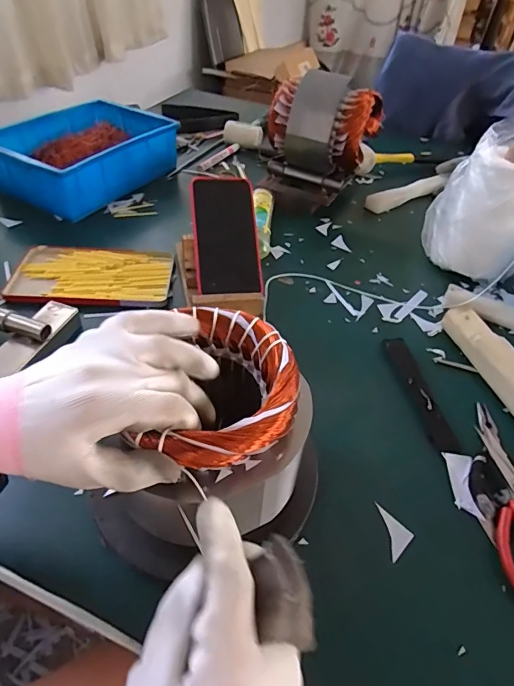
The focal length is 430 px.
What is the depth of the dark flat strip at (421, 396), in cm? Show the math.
Edge pixels: (390, 339), (451, 453)
Actual size ≈ 13.9 cm
Size in pixels = √((451 − 390)² + (453 − 339)²) = 129 px
Distance = focal length × actual size ÷ size in pixels = 430 × 13.9 ÷ 129 = 46.3 cm
